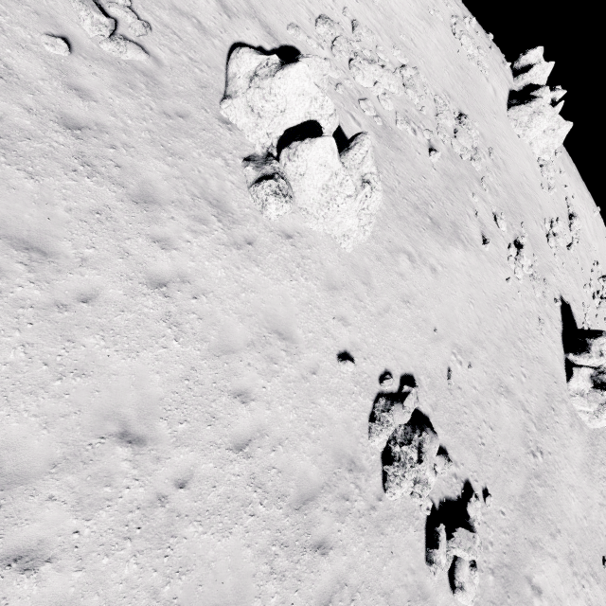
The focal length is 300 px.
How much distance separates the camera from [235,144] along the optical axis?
959cm

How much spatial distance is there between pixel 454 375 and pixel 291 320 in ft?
27.4

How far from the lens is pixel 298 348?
28.7 feet

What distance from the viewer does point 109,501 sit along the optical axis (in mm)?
5367

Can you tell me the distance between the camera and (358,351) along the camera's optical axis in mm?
10094

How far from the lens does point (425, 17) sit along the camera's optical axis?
2158 cm

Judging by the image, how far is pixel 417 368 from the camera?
11.6 meters

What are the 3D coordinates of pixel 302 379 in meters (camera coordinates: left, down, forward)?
(0.01, 2.14, 8.52)

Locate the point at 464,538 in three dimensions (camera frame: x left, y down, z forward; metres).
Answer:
(-5.23, 7.63, 9.82)

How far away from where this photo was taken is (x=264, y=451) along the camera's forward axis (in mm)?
7285

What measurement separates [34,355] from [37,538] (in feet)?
9.44

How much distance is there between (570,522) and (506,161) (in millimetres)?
23465

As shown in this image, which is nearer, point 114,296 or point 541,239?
point 114,296

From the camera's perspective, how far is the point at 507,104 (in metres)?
26.3

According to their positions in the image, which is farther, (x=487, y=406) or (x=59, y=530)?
(x=487, y=406)

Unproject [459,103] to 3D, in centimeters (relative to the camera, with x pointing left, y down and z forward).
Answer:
(-1080, -1373, 2088)

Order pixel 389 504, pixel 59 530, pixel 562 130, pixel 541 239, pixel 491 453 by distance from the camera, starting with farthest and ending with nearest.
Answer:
pixel 562 130 → pixel 541 239 → pixel 491 453 → pixel 389 504 → pixel 59 530

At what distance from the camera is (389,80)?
15734mm

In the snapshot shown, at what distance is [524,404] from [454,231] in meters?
9.85

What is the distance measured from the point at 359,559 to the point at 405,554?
1.88m

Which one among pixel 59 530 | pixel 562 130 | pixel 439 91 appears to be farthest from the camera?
pixel 562 130

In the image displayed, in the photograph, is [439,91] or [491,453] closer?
[491,453]

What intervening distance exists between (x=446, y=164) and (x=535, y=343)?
40.6 ft
